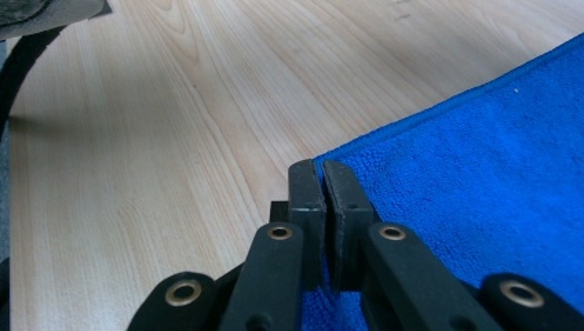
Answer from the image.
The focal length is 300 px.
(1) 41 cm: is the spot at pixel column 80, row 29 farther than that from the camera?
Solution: No
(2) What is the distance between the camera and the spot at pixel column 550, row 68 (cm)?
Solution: 20.8
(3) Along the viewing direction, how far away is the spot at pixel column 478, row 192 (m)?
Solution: 0.164
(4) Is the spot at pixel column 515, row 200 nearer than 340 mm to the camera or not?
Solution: Yes
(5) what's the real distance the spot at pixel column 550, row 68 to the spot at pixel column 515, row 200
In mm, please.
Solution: 116
